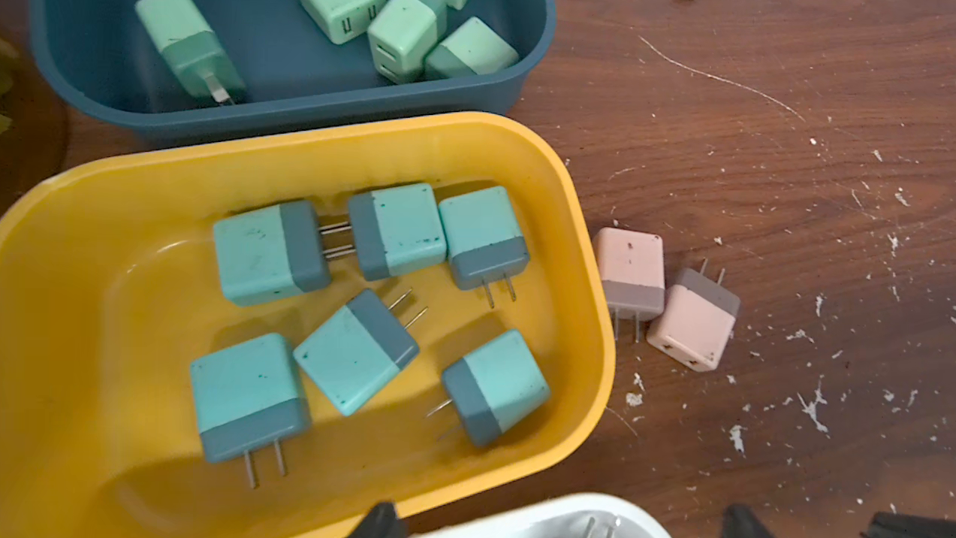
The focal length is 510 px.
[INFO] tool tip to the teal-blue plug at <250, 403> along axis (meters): 0.11
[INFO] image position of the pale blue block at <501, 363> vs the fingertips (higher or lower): higher
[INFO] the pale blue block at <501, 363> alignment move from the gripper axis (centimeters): left: 3 / down: 9
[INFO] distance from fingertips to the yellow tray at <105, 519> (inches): 9
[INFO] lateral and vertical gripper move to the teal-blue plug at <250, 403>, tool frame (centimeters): left: 14 / down: 8
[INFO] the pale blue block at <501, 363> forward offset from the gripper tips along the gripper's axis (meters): 0.14
